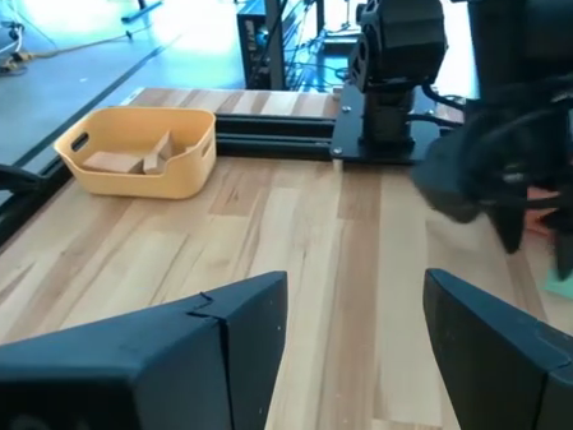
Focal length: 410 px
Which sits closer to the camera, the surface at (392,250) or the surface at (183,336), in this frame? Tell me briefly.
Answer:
The closer one is the surface at (183,336).
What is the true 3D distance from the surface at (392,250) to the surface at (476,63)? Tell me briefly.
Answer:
It comes to 6.9 in.
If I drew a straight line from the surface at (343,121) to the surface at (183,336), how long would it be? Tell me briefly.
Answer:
19.0 in
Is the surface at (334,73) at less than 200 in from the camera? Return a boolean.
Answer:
true
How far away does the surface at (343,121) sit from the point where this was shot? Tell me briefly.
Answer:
Close to 20.2 in.
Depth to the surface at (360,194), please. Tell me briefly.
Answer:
I'd estimate 17.2 in.
